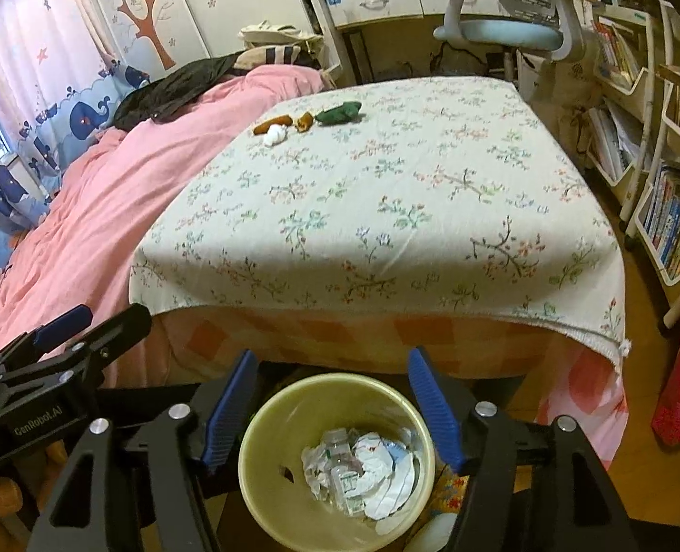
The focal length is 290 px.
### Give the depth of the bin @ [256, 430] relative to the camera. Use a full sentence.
The bin @ [256, 430] appears at a camera distance of 30.0 centimetres.

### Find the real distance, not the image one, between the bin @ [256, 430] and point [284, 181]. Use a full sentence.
Going straight from the bin @ [256, 430] to point [284, 181] covers 28.7 centimetres.

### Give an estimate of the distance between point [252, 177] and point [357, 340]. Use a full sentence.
Between point [252, 177] and point [357, 340], the distance is 23.3 centimetres.

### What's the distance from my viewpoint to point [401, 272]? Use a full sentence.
By my estimate, point [401, 272] is 20.5 centimetres from the camera.

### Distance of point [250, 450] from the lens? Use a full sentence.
The camera depth at point [250, 450] is 28.5 centimetres.

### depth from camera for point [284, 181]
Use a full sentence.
In camera coordinates, point [284, 181] has a depth of 30.3 centimetres.

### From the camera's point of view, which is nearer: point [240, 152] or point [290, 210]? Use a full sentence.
Measured from the camera, the closer of point [240, 152] and point [290, 210] is point [290, 210].

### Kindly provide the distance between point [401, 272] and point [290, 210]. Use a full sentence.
The direct distance between point [401, 272] and point [290, 210] works out to 11.5 centimetres.

